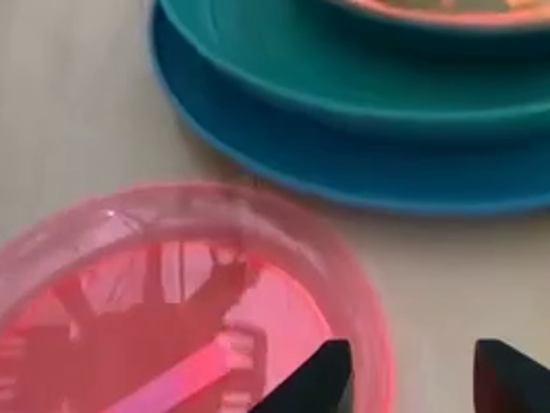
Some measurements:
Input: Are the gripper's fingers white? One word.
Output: Black
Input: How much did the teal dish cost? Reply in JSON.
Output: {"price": null, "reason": "can't tell from the photo"}
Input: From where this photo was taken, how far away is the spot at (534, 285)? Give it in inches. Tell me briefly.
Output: Depth: 8.4 inches.
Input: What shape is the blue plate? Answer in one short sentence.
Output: The blue plate looks round.
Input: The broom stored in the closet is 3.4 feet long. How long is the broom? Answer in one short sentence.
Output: The broom is 3.4 feet long.
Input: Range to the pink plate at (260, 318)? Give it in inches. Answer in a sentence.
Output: That's 8.8 inches.
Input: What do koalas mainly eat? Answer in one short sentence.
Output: Koalas mainly eat eucalyptus leaves.
